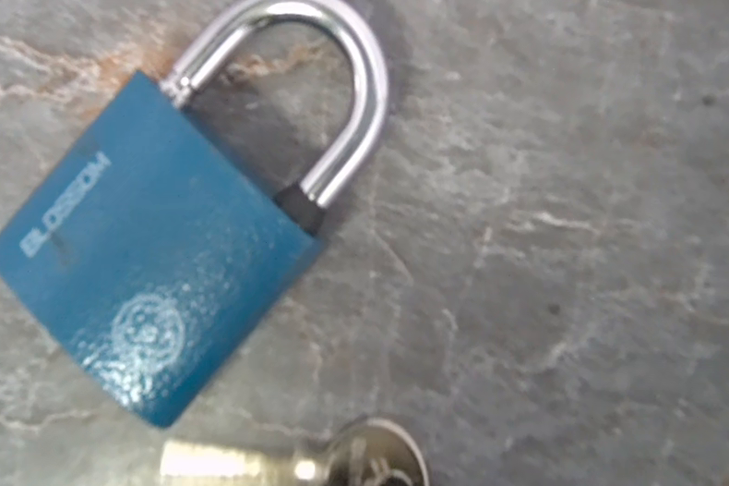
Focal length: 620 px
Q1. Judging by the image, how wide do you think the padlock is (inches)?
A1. 1.4 inches

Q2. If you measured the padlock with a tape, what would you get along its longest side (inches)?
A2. 2.5 inches

